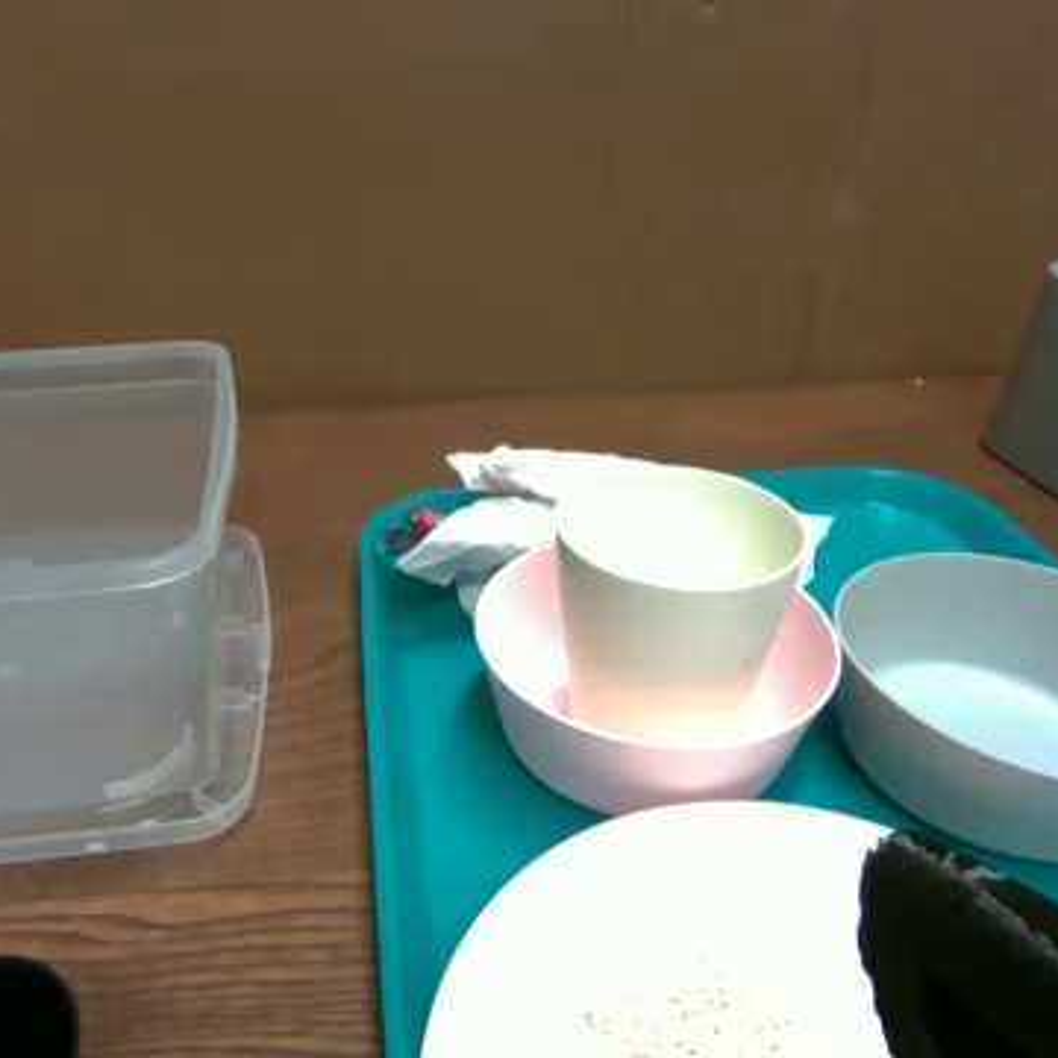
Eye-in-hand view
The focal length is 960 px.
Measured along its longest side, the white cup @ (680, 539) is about 91 mm.
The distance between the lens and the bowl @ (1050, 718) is 342 mm.
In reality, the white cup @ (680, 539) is 64 mm wide.
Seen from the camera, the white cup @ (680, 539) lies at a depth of 325 mm.
